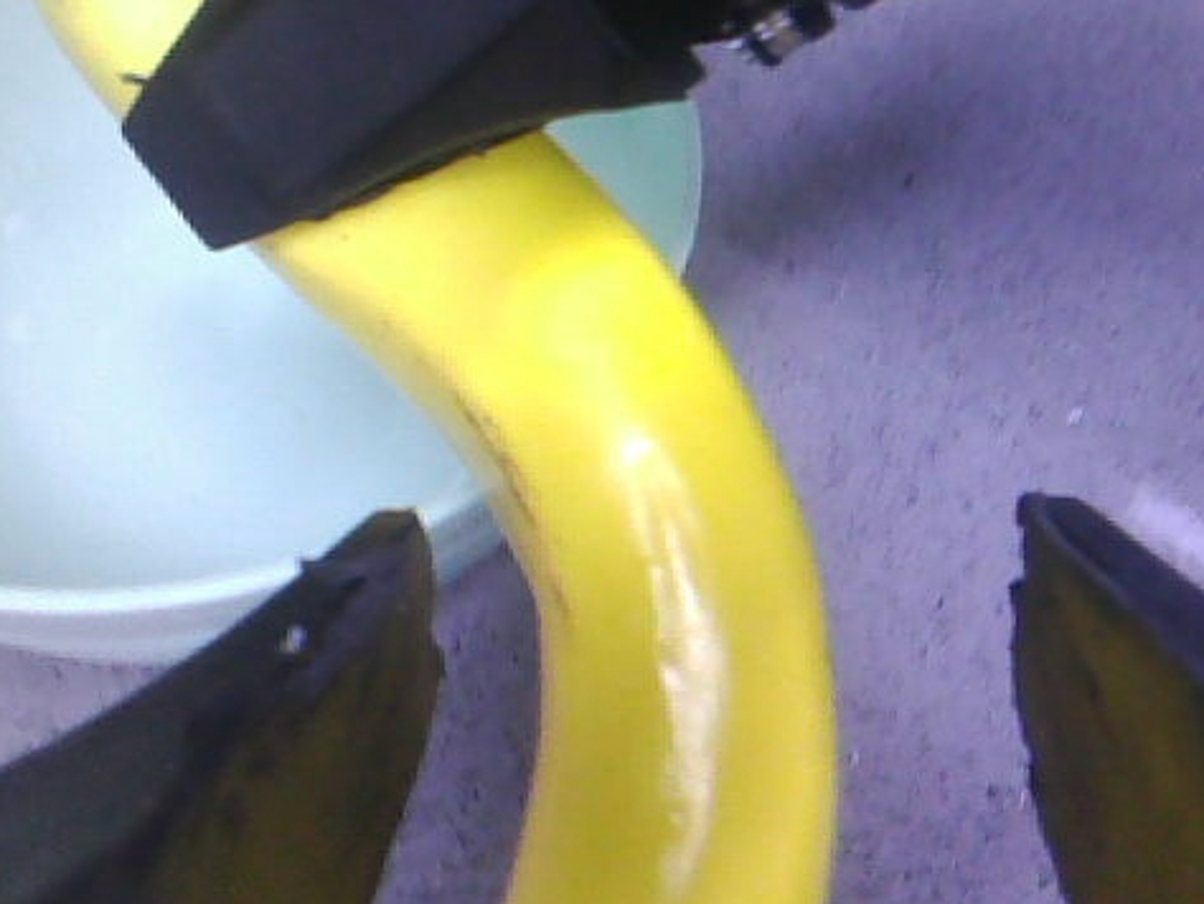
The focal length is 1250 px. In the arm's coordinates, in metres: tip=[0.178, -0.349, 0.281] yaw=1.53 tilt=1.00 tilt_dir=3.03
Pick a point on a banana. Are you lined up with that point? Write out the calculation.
Banana: pixel (648, 501)
Going straight down, the gripper lands at: (677, 745)
Offset right in the image ≈ -0.005 m
Offset up in the image ≈ 0.026 m
Image right, in the arm's axes = (cos(yaw), sin(yaw)) = (cos(1.53), sin(1.53)) = (0.041, 0.999)
Image up, in the arm's axes = (-sin(yaw), cos(yaw)) = (-0.999, 0.041)
Move = offset right × image right + offset up × image up = -0.005 × (0.041, 0.999) + 0.026 × (-0.999, 0.041) = (-0.026, -0.004) m
New position = tip + move = (0.178, -0.349) + (-0.026, -0.004) = (0.152, -0.353) m
Distance to move = √((-0.026)² + (-0.004)²) = 0.026 m
Lined up (within 0.02 m)? 0.026 ≥ 0.02, so no
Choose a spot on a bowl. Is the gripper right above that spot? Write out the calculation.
Bowl: pixel (62, 349)
Going straight down, the gripper lands at: (677, 745)
Offset right in the image ≈ -0.132 m
Offset up in the image ≈ 0.120 m
Image right, in the arm's axes = (cos(yaw), sin(yaw)) = (cos(1.53), sin(1.53)) = (0.041, 0.999)
Image up, in the arm's axes = (-sin(yaw), cos(yaw)) = (-0.999, 0.041)
Move = offset right × image right + offset up × image up = -0.132 × (0.041, 0.999) + 0.120 × (-0.999, 0.041) = (-0.125, -0.127) m
New position = tip + move = (0.178, -0.349) + (-0.125, -0.127) = (0.053, -0.476) m
Distance to move = √((-0.125)² + (-0.127)²) = 0.178 m
Lined up (within 0.02 m)? 0.178 ≥ 0.02, so no
